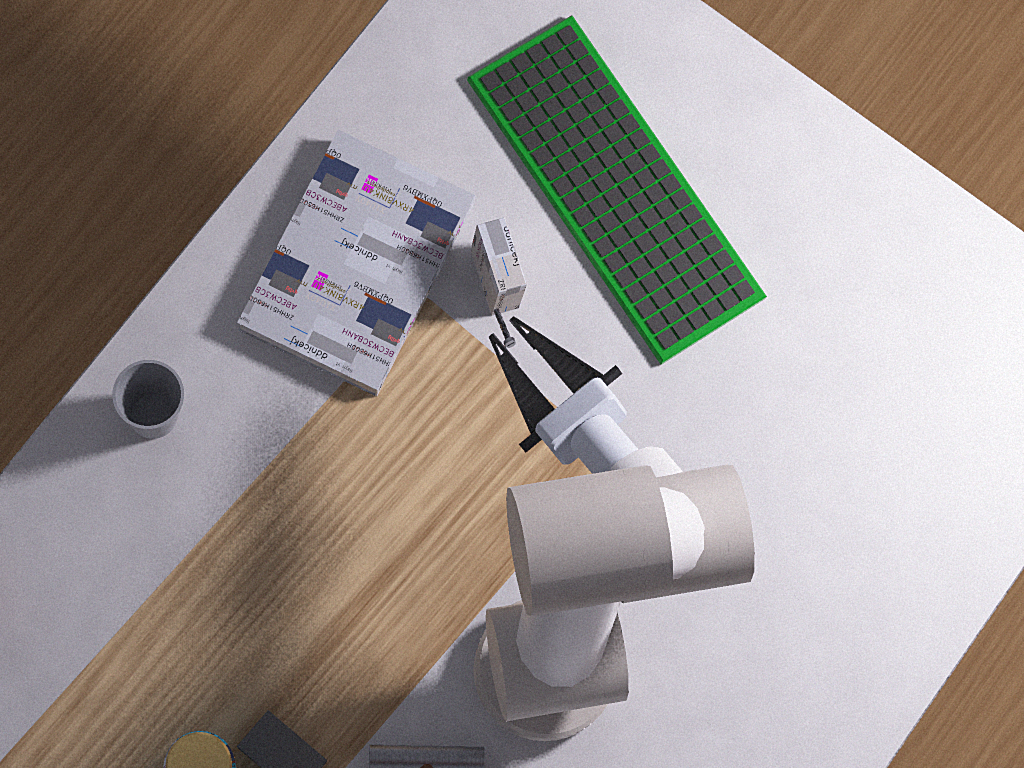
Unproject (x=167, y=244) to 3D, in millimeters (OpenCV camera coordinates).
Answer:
(-457, -185, 3333)

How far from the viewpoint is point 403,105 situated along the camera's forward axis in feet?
8.476

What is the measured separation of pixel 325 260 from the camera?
8.229ft

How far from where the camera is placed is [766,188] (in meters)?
2.596

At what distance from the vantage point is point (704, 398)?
2.539m

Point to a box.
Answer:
[498, 266]

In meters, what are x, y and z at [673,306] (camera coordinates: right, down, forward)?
(0.163, -0.078, 2.541)

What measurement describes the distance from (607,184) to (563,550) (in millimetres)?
687

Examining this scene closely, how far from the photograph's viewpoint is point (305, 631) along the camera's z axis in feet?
8.038

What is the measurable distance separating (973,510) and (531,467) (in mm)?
449

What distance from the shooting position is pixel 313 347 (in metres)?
2.486

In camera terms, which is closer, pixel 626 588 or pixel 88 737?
pixel 626 588

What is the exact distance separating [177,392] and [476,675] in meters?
0.397

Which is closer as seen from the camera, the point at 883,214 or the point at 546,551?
the point at 546,551

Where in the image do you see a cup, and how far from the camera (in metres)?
(149, 397), 2.487 metres

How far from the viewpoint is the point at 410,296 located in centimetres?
250.7

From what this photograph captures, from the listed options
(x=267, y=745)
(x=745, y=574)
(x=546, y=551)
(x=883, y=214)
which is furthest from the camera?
(x=883, y=214)

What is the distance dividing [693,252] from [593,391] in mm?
336

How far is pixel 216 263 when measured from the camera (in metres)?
2.528
